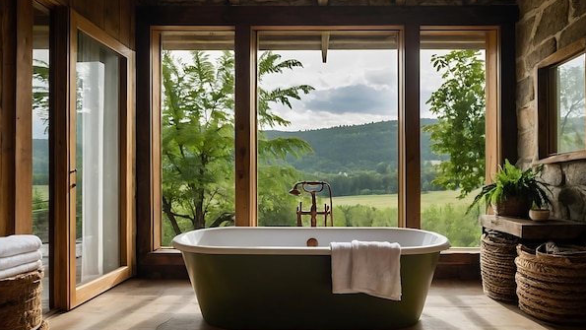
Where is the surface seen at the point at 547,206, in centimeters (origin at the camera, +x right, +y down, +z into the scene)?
(182, 30, 331)

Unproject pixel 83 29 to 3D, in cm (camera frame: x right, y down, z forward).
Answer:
(-140, -90, 310)

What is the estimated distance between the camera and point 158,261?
3.87 meters

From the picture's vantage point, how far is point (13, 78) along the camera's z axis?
2.45 metres

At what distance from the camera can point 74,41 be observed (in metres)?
2.99

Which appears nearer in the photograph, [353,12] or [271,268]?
[271,268]

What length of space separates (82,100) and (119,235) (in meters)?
1.12

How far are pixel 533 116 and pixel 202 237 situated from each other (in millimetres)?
2623

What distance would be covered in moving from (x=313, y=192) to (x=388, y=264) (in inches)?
49.6

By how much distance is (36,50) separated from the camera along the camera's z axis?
275cm

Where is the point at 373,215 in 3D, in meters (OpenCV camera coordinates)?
(0.68, 0.43, 3.93)

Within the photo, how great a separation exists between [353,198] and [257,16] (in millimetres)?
1728

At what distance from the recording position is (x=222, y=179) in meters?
3.97

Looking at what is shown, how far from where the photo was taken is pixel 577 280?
2.63 metres

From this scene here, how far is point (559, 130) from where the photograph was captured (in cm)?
321

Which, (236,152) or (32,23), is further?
(236,152)

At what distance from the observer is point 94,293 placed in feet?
10.6

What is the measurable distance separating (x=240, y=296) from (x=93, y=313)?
1.02m

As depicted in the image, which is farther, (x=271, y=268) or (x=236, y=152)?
(x=236, y=152)

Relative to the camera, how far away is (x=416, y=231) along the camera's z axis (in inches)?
128

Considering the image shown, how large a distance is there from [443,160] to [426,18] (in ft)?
3.90
